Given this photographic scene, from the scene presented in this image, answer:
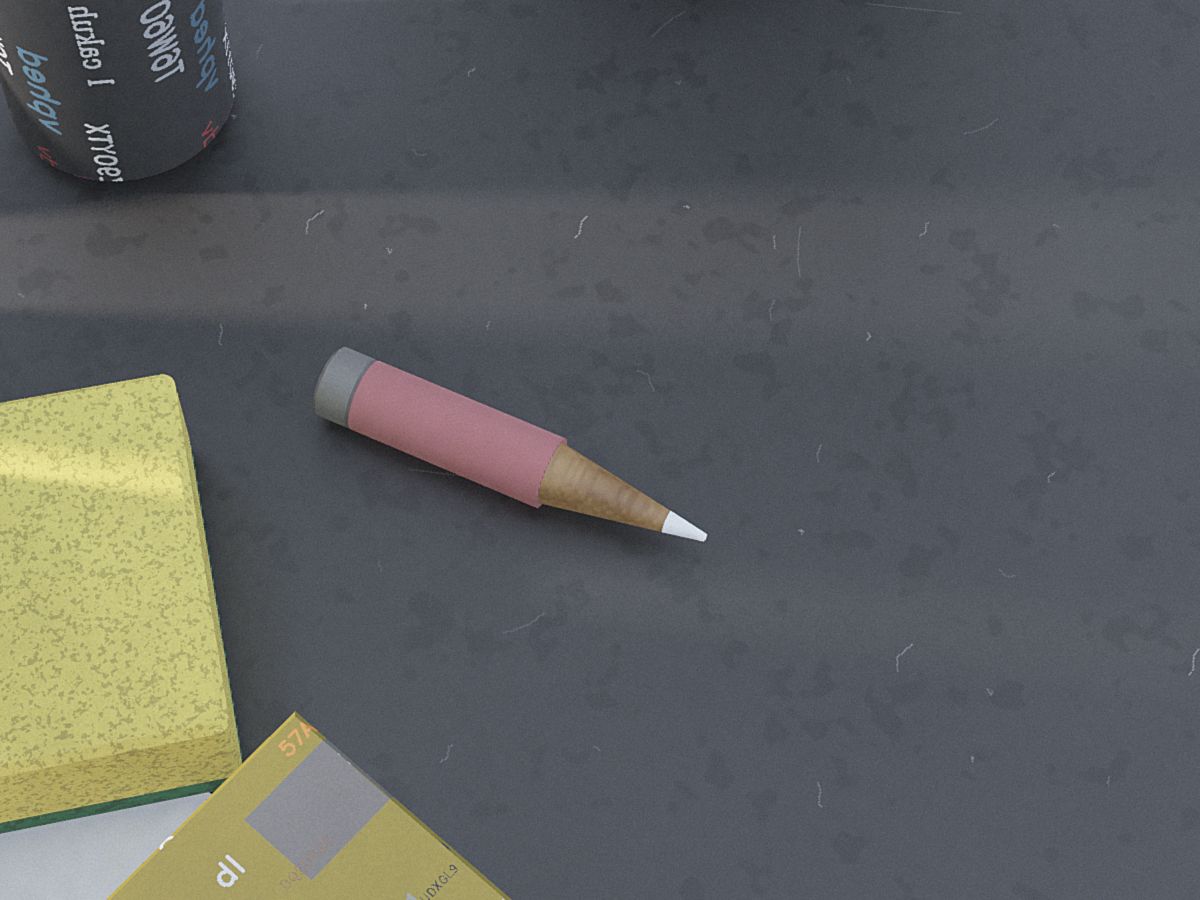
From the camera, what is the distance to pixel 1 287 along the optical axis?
61.3cm

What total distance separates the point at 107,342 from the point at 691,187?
0.159 meters

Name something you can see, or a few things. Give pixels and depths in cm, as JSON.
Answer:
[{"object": "marker", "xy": [479, 443], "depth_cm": 57.5}]

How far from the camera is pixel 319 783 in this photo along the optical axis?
37.8 cm

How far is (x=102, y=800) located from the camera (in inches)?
21.21

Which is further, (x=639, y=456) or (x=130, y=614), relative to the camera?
(x=639, y=456)

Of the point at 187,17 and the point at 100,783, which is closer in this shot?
the point at 100,783

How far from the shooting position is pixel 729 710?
564mm

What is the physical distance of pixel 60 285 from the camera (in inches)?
24.15

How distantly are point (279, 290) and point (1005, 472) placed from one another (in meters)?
0.193

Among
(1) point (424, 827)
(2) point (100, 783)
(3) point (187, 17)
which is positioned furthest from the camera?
(3) point (187, 17)

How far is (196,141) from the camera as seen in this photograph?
62.2 centimetres

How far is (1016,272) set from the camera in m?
0.624

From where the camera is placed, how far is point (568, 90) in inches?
25.47

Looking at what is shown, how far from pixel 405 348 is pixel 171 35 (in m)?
0.098

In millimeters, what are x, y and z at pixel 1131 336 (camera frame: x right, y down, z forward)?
(139, -30, 616)

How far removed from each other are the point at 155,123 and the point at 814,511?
19.5cm

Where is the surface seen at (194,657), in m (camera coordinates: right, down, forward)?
(-0.090, 0.046, 0.525)
